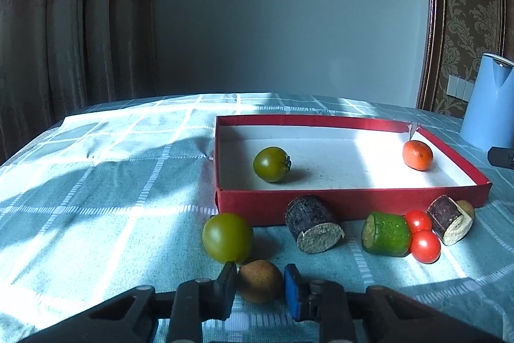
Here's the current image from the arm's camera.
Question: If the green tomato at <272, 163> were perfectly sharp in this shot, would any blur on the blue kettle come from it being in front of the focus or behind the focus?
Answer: Behind the focus

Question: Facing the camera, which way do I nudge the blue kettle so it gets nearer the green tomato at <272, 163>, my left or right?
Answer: Right

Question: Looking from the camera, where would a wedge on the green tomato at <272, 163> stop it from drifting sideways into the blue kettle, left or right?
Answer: Right

